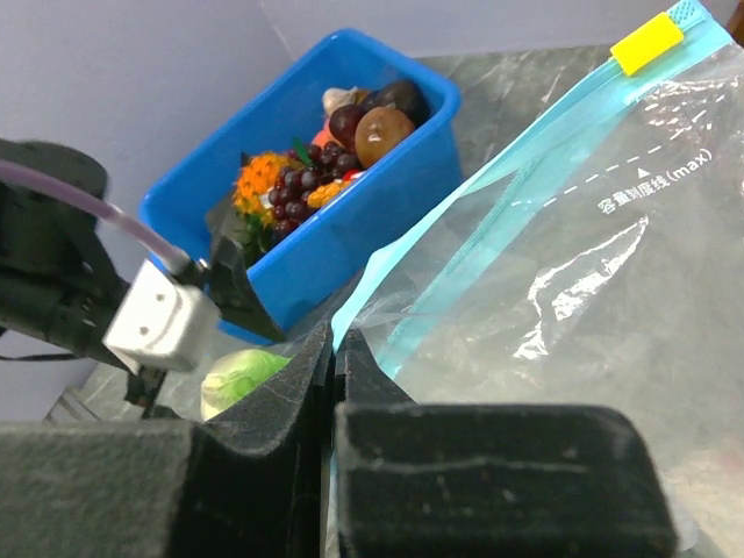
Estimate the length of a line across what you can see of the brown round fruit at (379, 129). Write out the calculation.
True size ≈ 6.5 cm
Opposite edges: (355, 150), (401, 112)
Size in the image = √((401 − 355)² + (150 − 112)²) = 60 px
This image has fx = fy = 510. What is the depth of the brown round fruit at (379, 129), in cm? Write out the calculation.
Depth = focal length × true size / size in the image = 510 × 6.5 / 60 = 55.2 cm
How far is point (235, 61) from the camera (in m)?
0.884
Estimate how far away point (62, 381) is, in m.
0.776
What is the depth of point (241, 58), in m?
0.891
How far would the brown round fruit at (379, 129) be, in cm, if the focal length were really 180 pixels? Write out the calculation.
Depth = focal length × true size / size in the image = 180 × 6.5 / 60 = 19.5 cm
